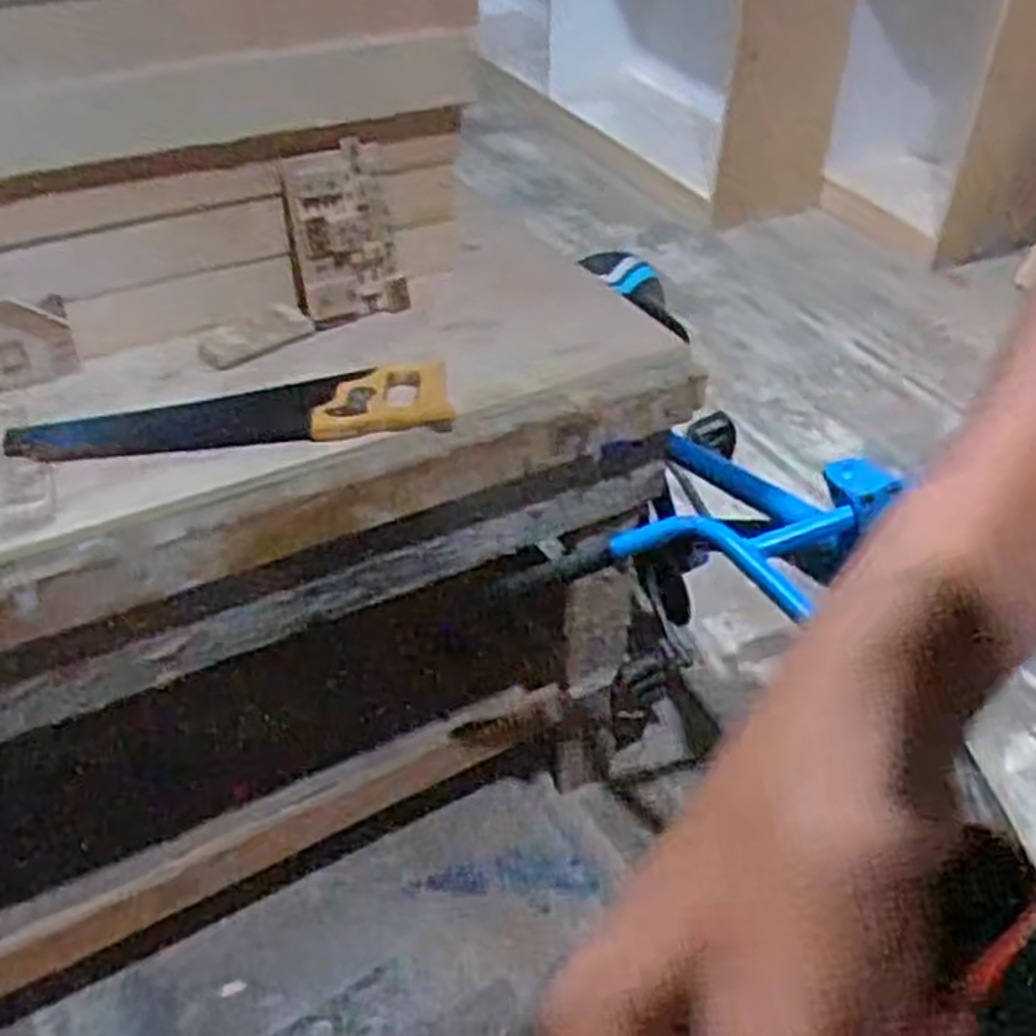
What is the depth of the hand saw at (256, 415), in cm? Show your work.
Opposite edges: (2, 452), (448, 392)
True size ≈ 43.4 cm
Size in pixels = sqrt((448 - 2)^2 + (452 - 392)^2) = 450 px
Focal length ≈ 1040 px
Distance = focal length * true size / size in pixels = 1040 * 43.4 / 450 = 100.3 cm
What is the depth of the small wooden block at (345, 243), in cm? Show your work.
Opposite edges: (324, 151), (359, 318)
True size ≈ 18.7 cm
Size in pixels = sqrt((359 - 324)^2 + (318 - 151)^2) = 171 px
Distance = focal length * true size / size in pixels = 1040 * 18.7 / 171 = 113.7 cm
